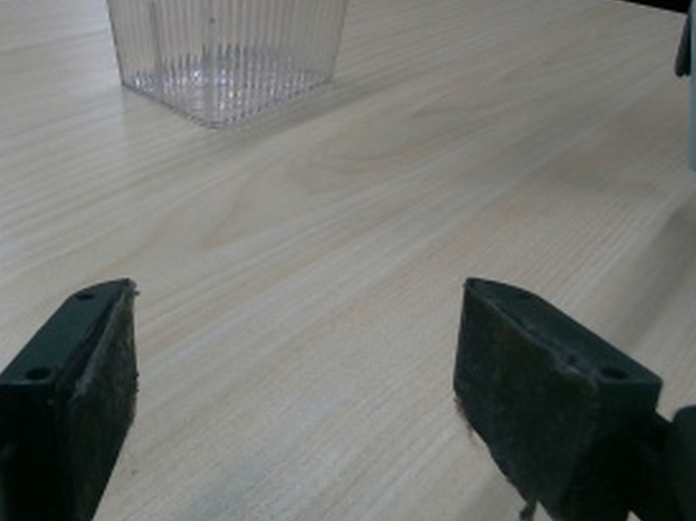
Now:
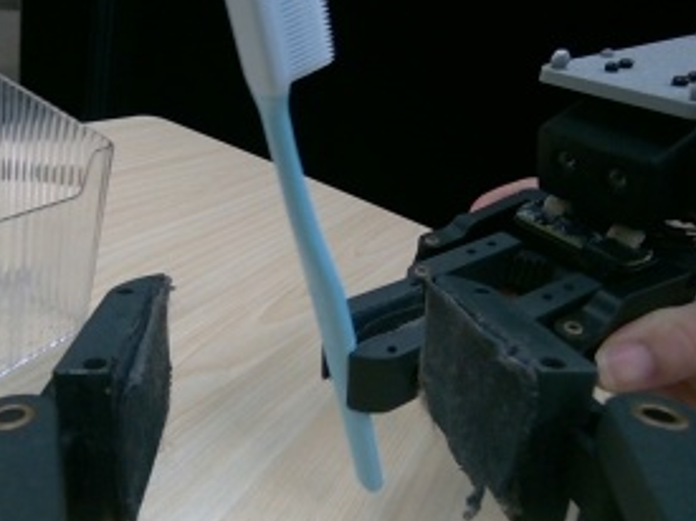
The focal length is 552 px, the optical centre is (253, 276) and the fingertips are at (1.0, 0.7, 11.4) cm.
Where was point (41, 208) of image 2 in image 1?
out of view
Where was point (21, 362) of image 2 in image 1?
[281, 107]
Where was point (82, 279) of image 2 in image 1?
[328, 50]
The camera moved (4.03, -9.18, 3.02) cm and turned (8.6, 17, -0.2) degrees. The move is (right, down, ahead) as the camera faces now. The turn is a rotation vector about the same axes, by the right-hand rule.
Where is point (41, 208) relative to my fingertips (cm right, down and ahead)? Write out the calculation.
In image 1: out of view, so can't triangulate
Estimated depth ≈ 22.8 cm
Right of the camera = (x - centre x) * depth / focal length = (41 - 253) * 22.8 / 552 = -8.8 cm
Down from the camera = (y - centre y) * depth / focal length = (208 - 276) * 22.8 / 552 = -2.8 cm
Offset = (right, down, depth) - fingertips = (-8.8, -2.8, 22.8) - (1.0, 0.7, 11.4) = (-9.8, -3.5, 11.4) cm
Would closing now pinch that exact spot? no
